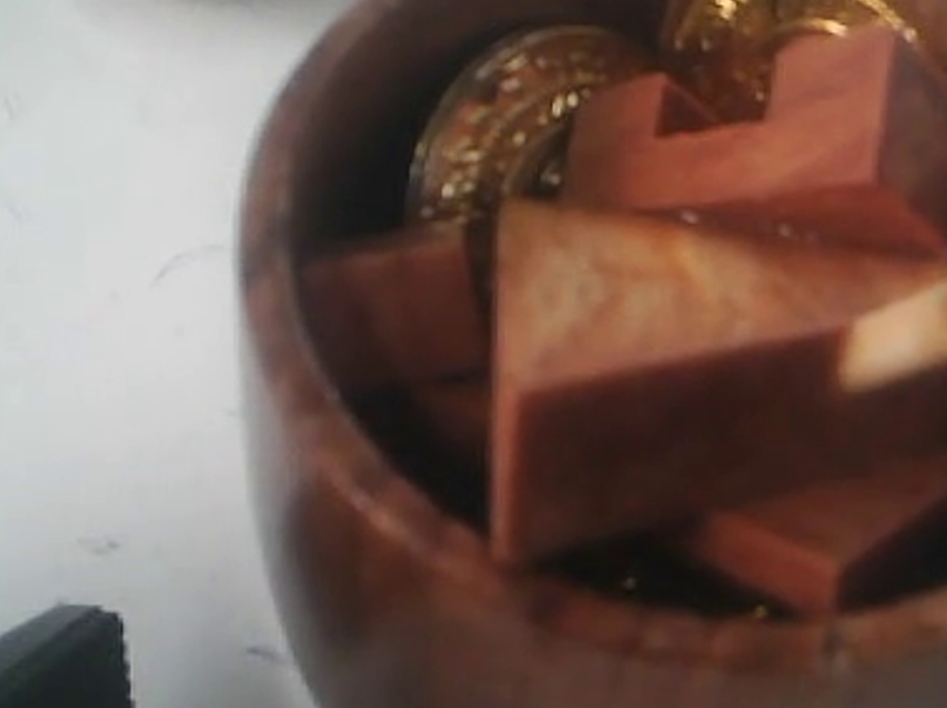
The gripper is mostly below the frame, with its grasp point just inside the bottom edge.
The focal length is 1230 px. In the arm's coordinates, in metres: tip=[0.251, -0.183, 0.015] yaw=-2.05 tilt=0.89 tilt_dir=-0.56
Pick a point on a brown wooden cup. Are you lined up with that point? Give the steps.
Brown wooden cup: at (709, 633)
Where the gripper would land, going straight down: (622, 678)
Error right in the image: about -0.002 m
Error up in the image: about -0.011 m (measured parallel to the ground, though from here the point appears above the landing spot)
Image right, in the arm's axes = (cos(yaw), sin(yaw)) = (cos(-2.05), sin(-2.05)) = (-0.461, -0.887)
Image up, in the arm's axes = (-sin(yaw), cos(yaw)) = (0.887, -0.461)
Move = error right * image right + error up * image up = -0.002 * (-0.461, -0.887) + (-0.011) * (0.887, -0.461) = (-0.009, 0.007) m
New position = tip + move = (0.251, -0.183) + (-0.009, 0.007) = (0.242, -0.176) m
Distance to move = sqrt((-0.009)^2 + 0.007^2) = 0.011 m
Lined up (within 0.02 m)? 0.011 < 0.02, so yes
